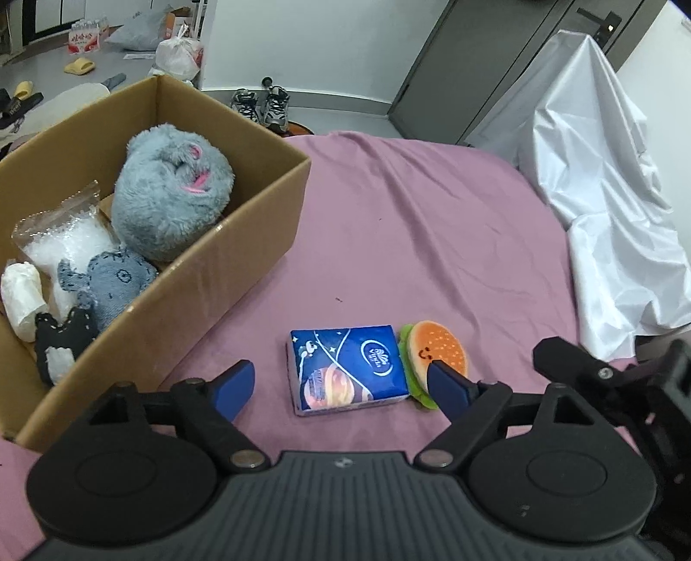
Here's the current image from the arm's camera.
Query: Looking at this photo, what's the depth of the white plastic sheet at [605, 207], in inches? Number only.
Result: 17.6
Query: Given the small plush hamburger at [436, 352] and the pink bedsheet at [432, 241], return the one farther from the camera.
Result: pink bedsheet
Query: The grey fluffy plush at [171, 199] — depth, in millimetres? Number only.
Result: 151
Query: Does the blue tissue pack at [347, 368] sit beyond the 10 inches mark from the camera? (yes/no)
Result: No.
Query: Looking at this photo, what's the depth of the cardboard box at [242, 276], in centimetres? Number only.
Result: 16.3
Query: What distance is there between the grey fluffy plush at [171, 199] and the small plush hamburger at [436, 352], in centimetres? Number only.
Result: 18.2
